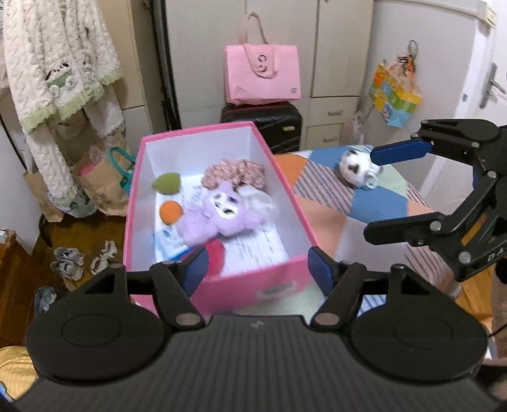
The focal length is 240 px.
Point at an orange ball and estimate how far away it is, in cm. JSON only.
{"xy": [170, 213], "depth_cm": 35.7}
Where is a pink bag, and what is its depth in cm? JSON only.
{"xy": [263, 76], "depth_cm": 91.3}
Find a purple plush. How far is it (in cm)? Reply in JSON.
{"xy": [219, 212], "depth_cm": 30.8}
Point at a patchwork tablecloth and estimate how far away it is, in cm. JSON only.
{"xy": [374, 206], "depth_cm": 42.0}
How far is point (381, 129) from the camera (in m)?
1.14
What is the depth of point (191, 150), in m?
0.42
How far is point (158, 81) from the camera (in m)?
1.12
